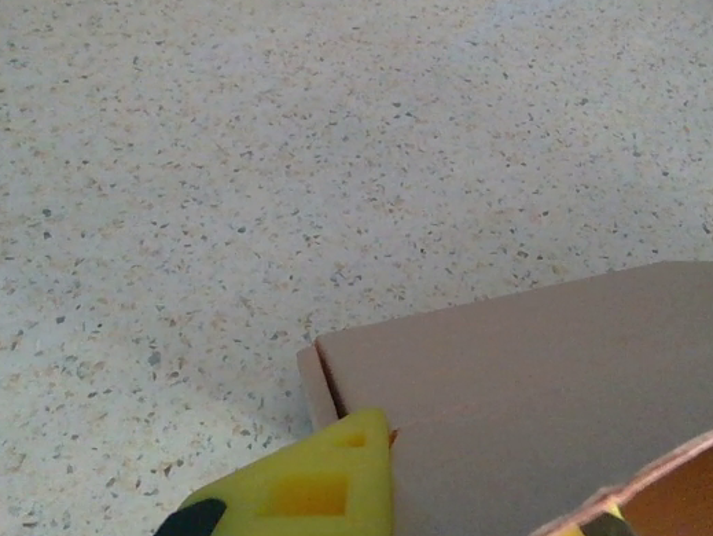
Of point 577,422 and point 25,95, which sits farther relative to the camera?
point 25,95

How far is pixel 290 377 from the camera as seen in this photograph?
19.6cm

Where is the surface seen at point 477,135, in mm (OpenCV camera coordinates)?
(62, -68, 271)

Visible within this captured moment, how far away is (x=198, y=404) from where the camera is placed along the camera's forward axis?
0.619 ft

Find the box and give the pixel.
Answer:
(568,386)

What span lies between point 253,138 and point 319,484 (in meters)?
0.212

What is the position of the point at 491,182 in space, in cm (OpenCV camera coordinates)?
(6.5, -4.2, 25.4)

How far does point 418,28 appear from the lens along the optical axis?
1.043 ft

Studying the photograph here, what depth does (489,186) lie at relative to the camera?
0.252 metres

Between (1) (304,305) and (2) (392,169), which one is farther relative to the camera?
(2) (392,169)

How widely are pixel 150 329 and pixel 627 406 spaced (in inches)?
6.75

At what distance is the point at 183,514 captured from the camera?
63mm

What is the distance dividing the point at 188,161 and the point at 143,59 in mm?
80

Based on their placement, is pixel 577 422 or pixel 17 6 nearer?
pixel 577 422

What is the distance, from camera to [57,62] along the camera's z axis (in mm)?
278

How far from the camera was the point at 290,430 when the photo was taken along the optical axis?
0.186 meters

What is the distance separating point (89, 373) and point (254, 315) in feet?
0.194

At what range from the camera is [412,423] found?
87 millimetres
